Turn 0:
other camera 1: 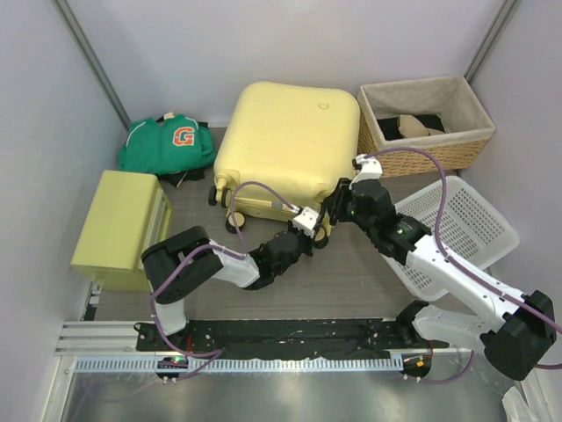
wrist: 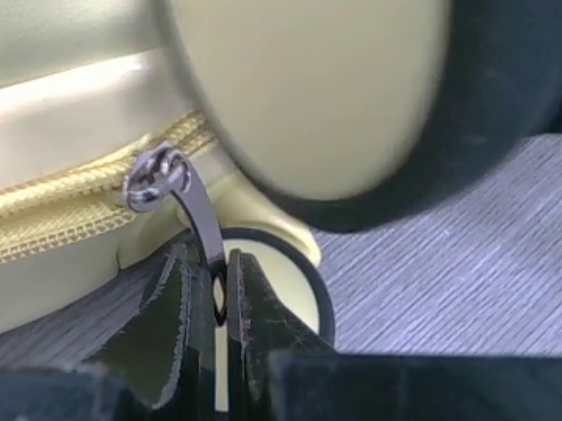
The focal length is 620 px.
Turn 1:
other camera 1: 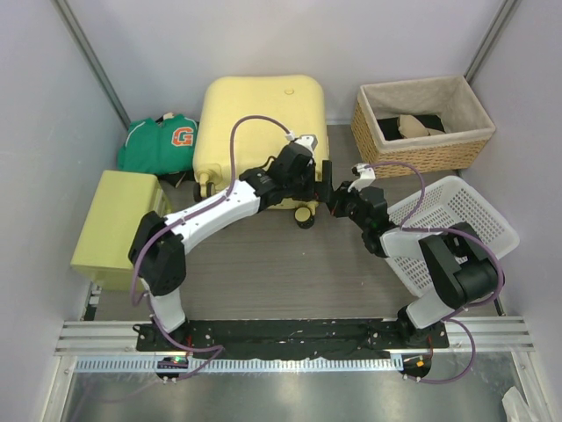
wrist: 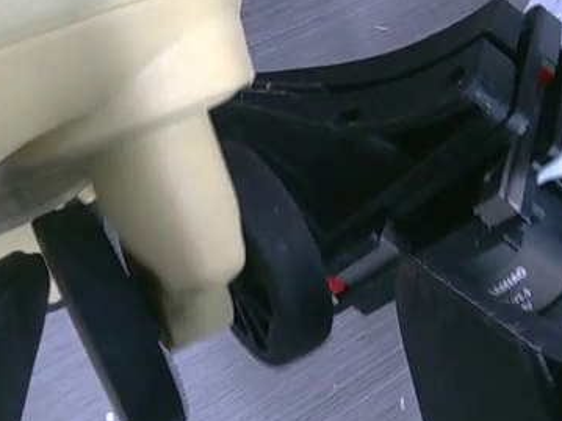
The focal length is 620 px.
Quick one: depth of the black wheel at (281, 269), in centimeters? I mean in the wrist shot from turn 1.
Around 13 centimeters
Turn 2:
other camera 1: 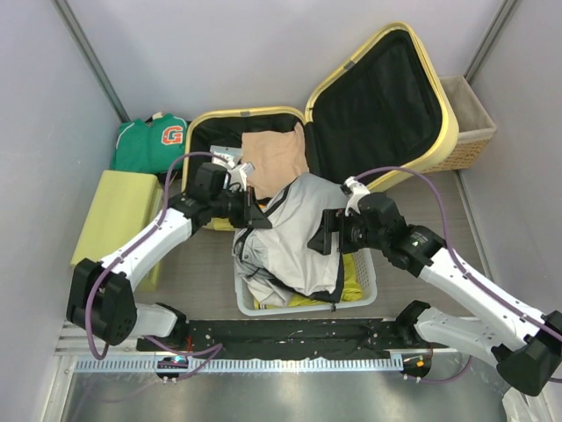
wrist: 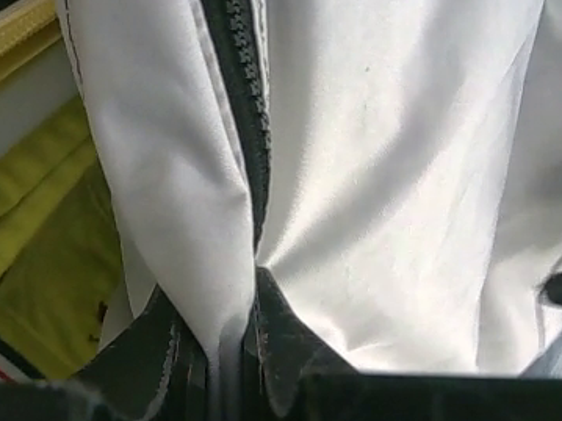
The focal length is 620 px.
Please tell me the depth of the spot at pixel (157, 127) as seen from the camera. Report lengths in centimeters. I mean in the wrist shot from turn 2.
Around 11 centimeters
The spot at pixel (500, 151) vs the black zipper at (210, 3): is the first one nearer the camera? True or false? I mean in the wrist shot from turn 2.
False
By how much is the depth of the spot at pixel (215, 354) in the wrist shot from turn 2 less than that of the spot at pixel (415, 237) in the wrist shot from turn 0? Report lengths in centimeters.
15 centimeters
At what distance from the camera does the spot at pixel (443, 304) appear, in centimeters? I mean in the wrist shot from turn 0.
Around 23 centimeters
